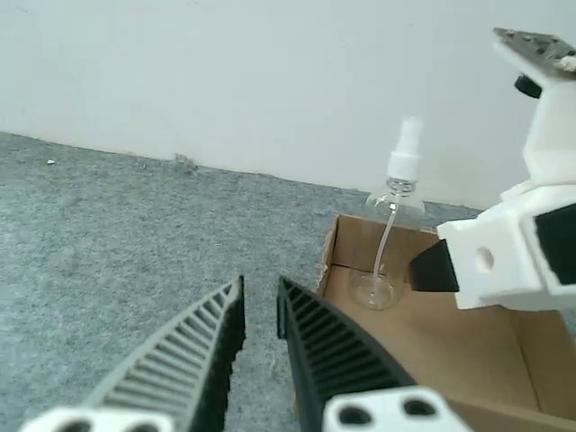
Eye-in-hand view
> The point at [529, 244] — depth?
About 13.9 centimetres.
> Pick the farther one: the point at [565, 264] or the point at [286, 243].
The point at [286, 243].
> Does the point at [269, 224] appear closer to the camera than the point at [148, 108] in this picture?
Yes.
> Say the depth of the point at [139, 150].
About 54.8 centimetres.
> Work out how far the point at [529, 244] is from the point at [565, 264].
About 1.3 centimetres.
> What's the length of the vector from the point at [148, 108] to the point at [269, 224]?
About 22.9 centimetres.
